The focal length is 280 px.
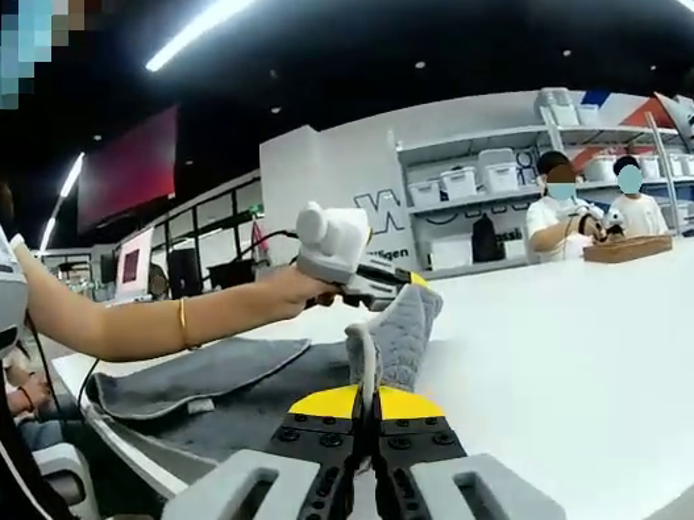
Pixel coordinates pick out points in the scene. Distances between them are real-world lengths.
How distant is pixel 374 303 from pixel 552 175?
60.10 inches

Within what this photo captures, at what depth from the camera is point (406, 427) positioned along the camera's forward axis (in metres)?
0.075

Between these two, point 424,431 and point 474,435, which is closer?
point 424,431

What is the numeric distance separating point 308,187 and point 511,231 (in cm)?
232.9

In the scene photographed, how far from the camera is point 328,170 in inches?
126.78

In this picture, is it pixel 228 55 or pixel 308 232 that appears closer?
pixel 308 232

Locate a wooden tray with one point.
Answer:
[627, 248]

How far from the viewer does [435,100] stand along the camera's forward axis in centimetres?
285.7

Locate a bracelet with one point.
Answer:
[182, 324]

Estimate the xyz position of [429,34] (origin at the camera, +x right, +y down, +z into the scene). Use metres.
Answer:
(0.715, -2.025, 1.790)

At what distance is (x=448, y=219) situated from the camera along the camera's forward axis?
2849 millimetres

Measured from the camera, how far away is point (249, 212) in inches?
161.76

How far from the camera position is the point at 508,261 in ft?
6.950

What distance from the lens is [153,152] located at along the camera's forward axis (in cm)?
73.0

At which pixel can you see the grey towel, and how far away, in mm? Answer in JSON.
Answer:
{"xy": [206, 386], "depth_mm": 291}

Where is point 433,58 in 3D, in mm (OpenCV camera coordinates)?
(842, -2016, 2128)

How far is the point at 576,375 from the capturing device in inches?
6.65

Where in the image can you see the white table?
(607, 353)

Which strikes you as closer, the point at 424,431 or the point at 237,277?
the point at 424,431

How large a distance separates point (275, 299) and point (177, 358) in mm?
302

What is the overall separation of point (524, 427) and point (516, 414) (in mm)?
20
